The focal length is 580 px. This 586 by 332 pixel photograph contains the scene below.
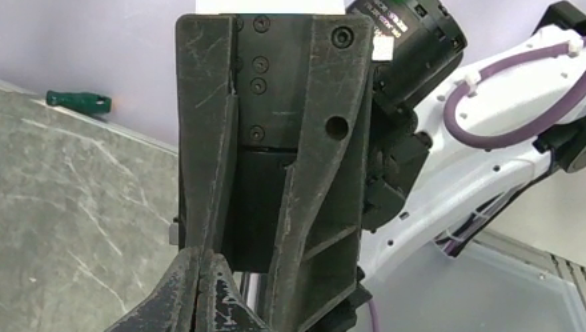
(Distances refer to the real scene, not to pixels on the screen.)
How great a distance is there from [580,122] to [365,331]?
334 millimetres

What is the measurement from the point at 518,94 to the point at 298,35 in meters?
0.253

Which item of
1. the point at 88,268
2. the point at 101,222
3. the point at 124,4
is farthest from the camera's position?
the point at 124,4

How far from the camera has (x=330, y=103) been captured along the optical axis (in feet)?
0.632

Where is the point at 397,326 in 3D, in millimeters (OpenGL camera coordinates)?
(127, -199, -724)

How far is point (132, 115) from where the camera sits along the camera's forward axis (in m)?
0.792

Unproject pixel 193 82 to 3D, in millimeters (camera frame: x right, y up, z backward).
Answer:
(-36, 29, -202)

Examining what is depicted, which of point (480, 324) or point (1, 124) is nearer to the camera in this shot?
point (1, 124)

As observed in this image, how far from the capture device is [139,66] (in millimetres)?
746

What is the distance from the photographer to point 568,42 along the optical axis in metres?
0.442

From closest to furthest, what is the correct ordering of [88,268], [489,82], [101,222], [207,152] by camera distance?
[207,152] < [489,82] < [88,268] < [101,222]

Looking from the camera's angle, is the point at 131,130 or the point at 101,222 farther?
the point at 131,130

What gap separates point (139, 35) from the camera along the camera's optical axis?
0.719 metres

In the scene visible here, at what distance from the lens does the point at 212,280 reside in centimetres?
11.7

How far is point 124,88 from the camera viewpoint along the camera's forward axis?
30.19 inches

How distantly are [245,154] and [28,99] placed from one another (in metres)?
0.608

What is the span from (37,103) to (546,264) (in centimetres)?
82.4

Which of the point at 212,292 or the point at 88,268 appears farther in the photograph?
the point at 88,268

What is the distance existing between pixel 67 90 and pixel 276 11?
0.629m

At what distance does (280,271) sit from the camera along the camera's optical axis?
16.3 cm

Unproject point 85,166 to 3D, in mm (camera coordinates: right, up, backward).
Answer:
(-253, 0, -676)

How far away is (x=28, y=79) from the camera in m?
0.762

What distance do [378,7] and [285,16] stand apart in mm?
90
